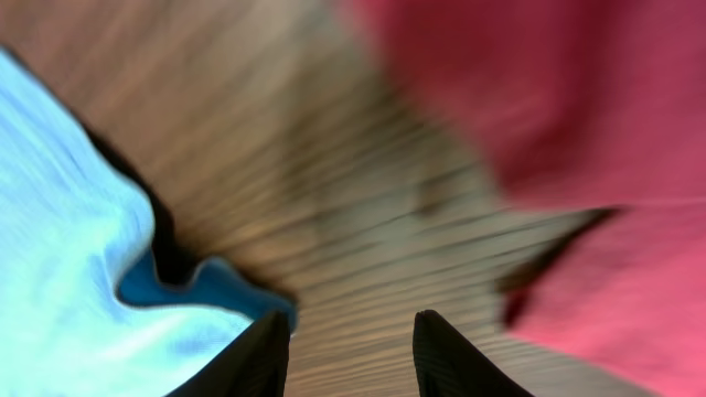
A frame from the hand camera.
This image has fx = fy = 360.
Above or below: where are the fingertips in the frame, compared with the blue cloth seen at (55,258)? below
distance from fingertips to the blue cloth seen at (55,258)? 11.9 cm
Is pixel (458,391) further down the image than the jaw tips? yes
